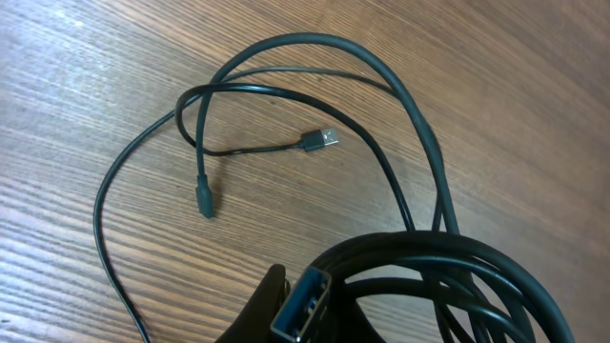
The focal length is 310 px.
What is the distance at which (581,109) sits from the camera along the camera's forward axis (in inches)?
12.88

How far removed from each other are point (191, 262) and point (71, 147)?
111 millimetres

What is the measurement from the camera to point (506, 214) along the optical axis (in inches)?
12.17

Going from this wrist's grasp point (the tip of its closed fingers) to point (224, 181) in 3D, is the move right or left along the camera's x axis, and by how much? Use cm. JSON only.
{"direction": "left", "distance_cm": 5.9}

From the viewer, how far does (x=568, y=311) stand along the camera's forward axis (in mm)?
347

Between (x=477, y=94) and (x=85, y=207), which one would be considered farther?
(x=477, y=94)

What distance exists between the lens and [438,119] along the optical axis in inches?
10.92

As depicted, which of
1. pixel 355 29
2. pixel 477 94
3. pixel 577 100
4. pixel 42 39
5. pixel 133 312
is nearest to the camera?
pixel 42 39

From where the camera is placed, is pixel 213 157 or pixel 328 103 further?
pixel 328 103

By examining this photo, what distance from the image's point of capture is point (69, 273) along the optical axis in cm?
20.5

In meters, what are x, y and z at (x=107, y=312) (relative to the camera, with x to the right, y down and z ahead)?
(-0.139, 0.098, 0.214)

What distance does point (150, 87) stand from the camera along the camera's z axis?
0.689 feet

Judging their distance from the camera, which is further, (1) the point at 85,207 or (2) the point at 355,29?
(2) the point at 355,29

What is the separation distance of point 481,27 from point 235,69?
0.229 metres

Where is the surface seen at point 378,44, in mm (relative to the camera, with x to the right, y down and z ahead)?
(61, -106, 255)

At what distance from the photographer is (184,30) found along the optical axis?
8.39 inches

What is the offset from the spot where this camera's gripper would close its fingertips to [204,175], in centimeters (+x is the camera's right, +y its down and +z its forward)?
(-7.1, -3.1, 12.4)

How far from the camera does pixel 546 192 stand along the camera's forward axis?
0.322 meters

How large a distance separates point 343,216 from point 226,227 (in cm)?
9.5

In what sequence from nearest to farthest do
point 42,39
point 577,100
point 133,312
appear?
point 42,39 → point 133,312 → point 577,100

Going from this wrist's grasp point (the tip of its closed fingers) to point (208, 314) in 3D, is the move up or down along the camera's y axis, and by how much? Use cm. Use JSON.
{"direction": "down", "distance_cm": 7.5}

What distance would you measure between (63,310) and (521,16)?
453mm

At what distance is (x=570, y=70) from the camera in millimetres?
318

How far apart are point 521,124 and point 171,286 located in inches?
13.76

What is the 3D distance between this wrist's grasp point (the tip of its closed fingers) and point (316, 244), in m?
0.161

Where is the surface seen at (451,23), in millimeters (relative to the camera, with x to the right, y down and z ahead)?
(130, -133, 273)

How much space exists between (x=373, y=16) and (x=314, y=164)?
131 mm
